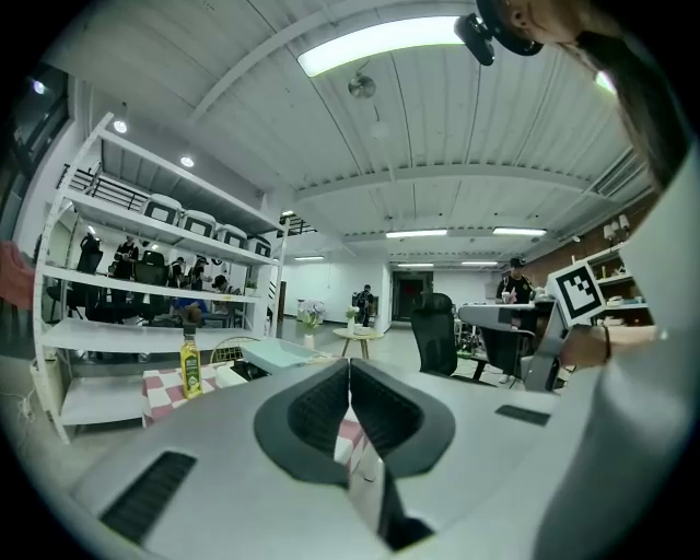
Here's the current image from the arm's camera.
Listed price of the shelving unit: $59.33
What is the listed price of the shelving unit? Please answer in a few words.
$59.33

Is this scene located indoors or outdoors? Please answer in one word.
Indoors

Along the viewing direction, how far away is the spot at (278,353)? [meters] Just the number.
0.52

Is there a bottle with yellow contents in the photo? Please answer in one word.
Yes

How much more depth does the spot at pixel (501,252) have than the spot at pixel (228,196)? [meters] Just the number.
3.15

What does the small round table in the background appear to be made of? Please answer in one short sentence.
It appears to be made of wood.

